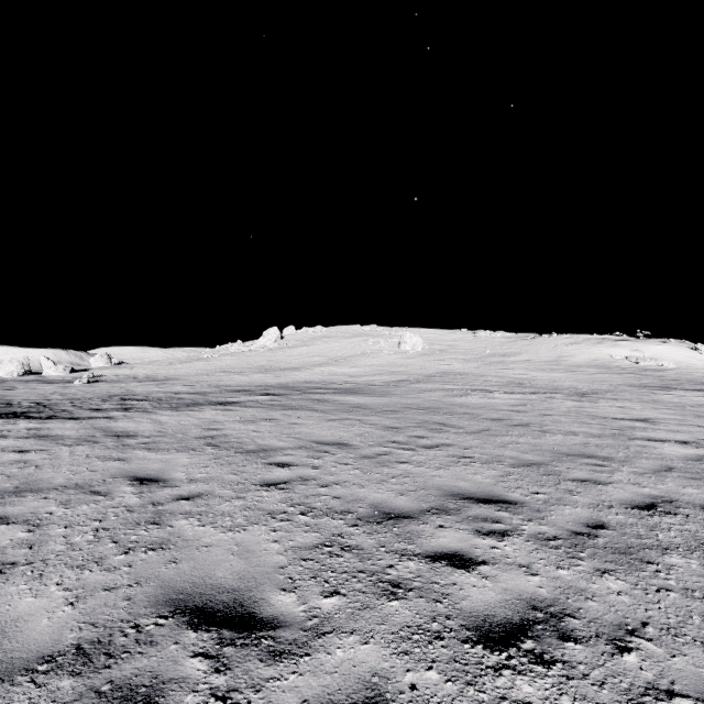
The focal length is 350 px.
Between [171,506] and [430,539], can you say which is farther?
[171,506]

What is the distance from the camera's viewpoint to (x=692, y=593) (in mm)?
3346

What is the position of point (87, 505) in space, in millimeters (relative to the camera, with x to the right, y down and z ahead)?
(-3802, 2205, 5059)

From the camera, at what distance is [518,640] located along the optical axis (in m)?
2.75

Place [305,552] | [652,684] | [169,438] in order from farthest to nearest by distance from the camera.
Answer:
[169,438]
[305,552]
[652,684]

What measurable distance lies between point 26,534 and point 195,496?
1.91 m

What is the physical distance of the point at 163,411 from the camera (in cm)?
1327

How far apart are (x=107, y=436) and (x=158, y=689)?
28.8ft

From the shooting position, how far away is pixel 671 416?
13.1 meters

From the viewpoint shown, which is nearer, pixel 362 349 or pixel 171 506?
pixel 171 506

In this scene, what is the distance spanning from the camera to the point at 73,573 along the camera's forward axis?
11.5 feet

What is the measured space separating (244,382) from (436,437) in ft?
67.5

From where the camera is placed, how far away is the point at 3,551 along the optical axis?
3.86m

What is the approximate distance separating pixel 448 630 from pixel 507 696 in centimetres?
60

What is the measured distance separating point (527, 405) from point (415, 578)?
1370cm

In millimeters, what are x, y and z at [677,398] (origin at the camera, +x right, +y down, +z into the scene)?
(15973, 2297, 17297)

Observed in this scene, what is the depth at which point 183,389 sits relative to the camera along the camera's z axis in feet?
73.3

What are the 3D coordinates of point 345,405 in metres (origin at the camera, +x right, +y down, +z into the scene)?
(-0.26, 2.29, 15.14)

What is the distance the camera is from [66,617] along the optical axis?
2910 millimetres

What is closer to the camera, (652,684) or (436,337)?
(652,684)

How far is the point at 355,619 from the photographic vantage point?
2.94 m

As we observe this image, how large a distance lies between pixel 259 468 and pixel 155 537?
2.69 metres

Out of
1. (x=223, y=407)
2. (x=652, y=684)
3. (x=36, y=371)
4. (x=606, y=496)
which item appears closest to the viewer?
(x=652, y=684)
